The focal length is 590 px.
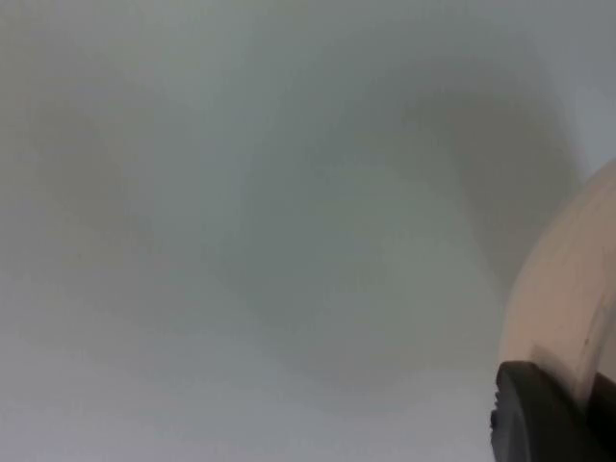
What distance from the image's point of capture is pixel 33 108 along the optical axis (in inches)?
8.54

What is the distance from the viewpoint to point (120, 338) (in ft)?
0.74

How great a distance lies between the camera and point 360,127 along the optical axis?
23.7 centimetres

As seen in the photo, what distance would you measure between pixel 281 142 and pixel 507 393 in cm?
14.7

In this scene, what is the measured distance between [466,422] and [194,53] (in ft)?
0.60

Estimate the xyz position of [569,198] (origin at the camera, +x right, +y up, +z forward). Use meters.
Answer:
(0.108, 0.018, 0.250)

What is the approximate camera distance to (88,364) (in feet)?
0.73

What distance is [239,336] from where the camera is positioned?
0.23 meters

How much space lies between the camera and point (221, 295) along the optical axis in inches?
9.05

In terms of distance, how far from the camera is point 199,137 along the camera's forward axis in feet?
0.74

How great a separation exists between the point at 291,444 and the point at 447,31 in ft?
0.58

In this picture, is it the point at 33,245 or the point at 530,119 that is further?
the point at 530,119

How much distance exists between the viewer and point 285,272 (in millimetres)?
233

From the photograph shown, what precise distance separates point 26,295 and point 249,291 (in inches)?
3.20

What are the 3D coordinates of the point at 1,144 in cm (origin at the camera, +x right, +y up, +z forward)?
(-11.2, 3.5, 21.6)

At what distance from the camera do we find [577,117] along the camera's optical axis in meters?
0.25

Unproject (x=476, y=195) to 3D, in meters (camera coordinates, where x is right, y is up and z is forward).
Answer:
(0.068, 0.019, 0.245)

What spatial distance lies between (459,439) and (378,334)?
0.06 m

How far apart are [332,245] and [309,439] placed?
7.8 centimetres

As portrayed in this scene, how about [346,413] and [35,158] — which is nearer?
[35,158]
